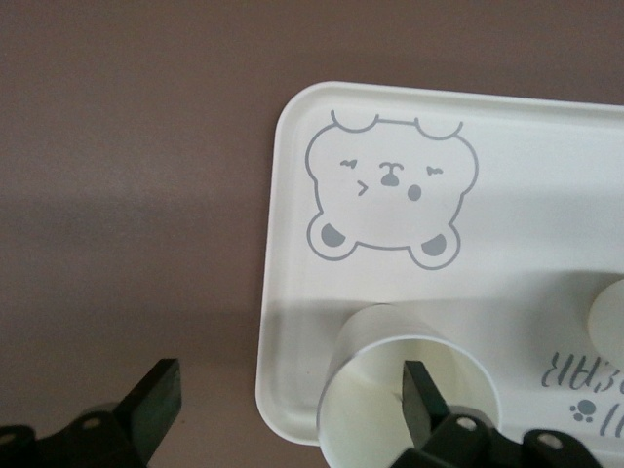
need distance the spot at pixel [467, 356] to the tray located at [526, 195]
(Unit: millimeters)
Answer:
approximately 123mm
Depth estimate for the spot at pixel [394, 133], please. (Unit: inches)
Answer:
approximately 9in
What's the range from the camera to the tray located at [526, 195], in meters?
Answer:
approximately 0.23m
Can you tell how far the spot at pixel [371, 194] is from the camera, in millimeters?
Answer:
approximately 230mm
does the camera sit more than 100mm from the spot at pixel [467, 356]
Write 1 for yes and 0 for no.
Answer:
1
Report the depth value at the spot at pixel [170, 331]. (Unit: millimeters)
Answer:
approximately 247mm
